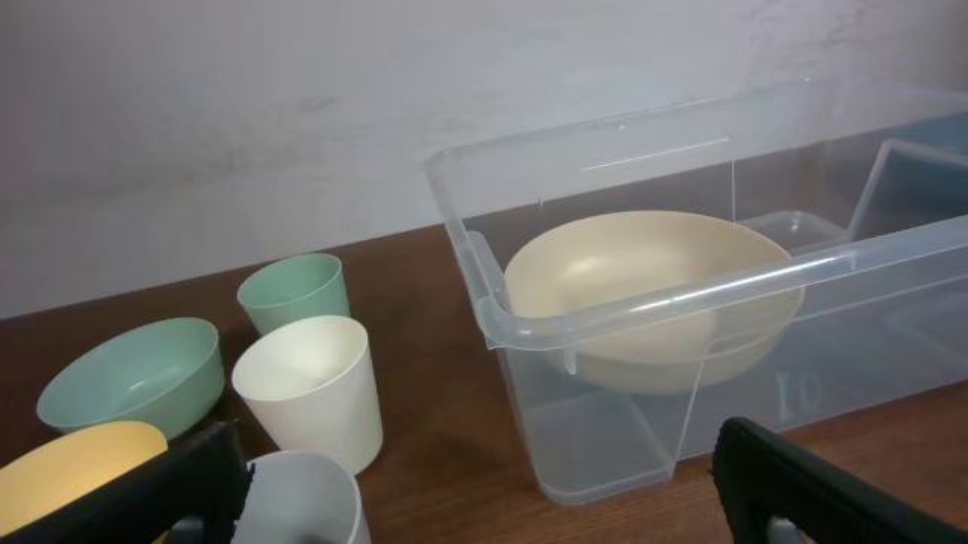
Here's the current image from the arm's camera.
Say the depth of the yellow bowl located at column 79, row 461. Answer: Somewhere near 302 mm.
How far left/right must the TCP travel to sit in line with the pale green bowl located at column 148, row 378? Answer: Around 288 mm left.
camera to the pale green bowl located at column 148, row 378 distance pls Answer: It's roughly 418 mm from the lens.
Tell me the sideways offset of the yellow bowl located at column 79, row 461 relative to the end effector. Answer: From here, 252 mm left.
